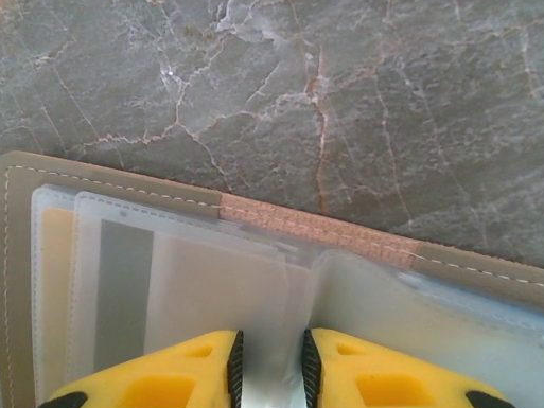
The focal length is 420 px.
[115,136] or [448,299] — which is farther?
[115,136]

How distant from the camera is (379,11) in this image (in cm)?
7.8

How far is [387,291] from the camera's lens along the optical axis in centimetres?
8.3

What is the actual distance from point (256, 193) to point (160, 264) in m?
0.027

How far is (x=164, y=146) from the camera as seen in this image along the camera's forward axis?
0.097m

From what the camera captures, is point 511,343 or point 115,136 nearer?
point 511,343

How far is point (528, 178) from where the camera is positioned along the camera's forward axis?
0.076 m

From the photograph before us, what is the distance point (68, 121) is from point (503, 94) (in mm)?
98

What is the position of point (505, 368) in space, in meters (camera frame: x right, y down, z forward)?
(0.044, 0.031, 0.079)

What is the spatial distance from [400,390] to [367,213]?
34 mm

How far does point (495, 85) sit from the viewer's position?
74 millimetres

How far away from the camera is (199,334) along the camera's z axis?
9.5cm

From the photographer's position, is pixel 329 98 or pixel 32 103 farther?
pixel 32 103

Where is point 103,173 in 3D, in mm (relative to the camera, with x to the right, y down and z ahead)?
(-41, -8, 101)

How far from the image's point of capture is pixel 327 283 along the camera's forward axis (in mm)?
87

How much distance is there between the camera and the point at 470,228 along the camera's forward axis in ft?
0.266

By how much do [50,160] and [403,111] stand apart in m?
0.086

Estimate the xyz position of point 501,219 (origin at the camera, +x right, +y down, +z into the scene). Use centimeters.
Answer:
(4.4, 0.3, 7.9)

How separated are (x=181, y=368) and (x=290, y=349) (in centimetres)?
2.7

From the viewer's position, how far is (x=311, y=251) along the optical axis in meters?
0.086
